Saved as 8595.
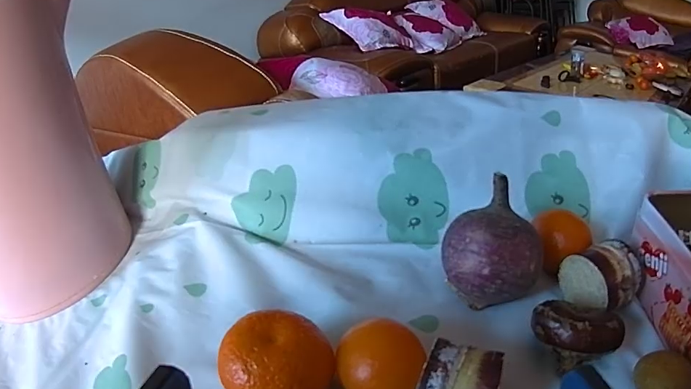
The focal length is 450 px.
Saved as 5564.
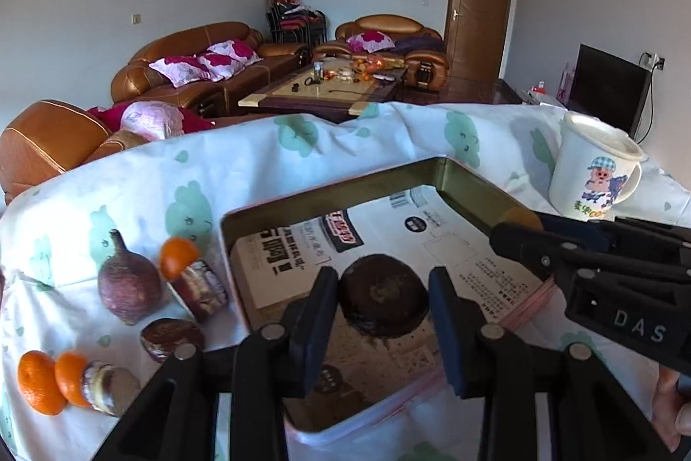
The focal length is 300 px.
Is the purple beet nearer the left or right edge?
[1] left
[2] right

1

